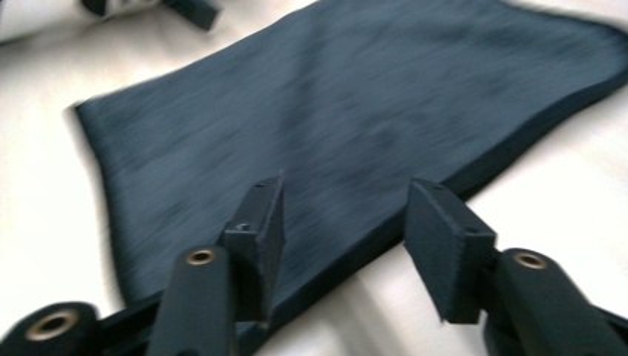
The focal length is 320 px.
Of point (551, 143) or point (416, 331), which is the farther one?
point (551, 143)

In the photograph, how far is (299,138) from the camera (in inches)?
7.09

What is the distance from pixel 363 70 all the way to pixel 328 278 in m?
0.13

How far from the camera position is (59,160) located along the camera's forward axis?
198mm

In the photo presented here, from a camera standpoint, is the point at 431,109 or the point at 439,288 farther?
the point at 431,109

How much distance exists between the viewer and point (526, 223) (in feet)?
0.45

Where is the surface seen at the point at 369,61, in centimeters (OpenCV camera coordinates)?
(3.7, -7.6, 21.0)

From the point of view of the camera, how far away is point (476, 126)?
17.0 centimetres

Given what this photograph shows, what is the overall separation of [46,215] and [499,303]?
0.21 m

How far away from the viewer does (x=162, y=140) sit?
0.20m

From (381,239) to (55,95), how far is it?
0.26 metres

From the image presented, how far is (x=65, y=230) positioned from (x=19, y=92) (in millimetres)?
160

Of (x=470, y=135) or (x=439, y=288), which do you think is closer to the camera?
(x=439, y=288)

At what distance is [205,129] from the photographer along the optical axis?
0.20 m

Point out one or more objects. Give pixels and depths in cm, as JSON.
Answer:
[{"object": "pouch", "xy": [332, 111], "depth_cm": 18.9}]

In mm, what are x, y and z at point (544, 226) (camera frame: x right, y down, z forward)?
(99, 21, 137)

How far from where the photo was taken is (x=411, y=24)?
0.23m

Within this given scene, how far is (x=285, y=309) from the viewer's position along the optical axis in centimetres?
12.7
